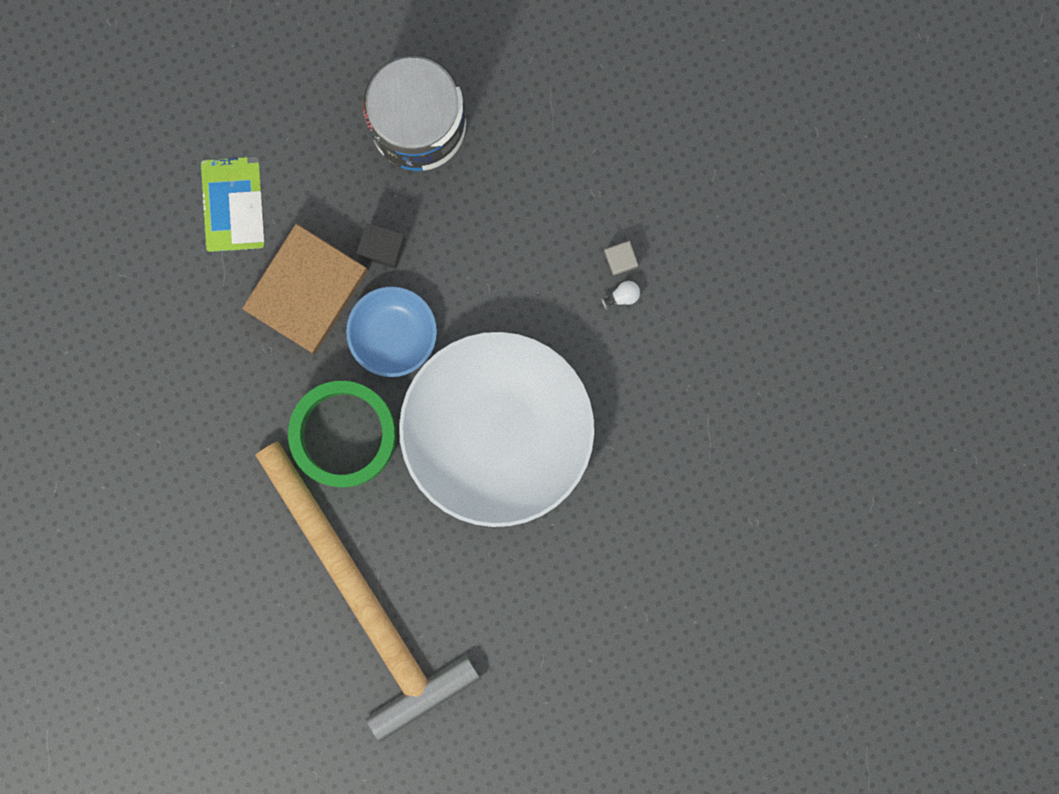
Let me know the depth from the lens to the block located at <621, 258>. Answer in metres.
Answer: 2.66 meters
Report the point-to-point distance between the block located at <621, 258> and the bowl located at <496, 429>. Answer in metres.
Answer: 0.20 meters
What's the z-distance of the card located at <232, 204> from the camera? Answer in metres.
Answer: 2.68 meters
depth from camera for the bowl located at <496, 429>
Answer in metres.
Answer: 2.67 meters
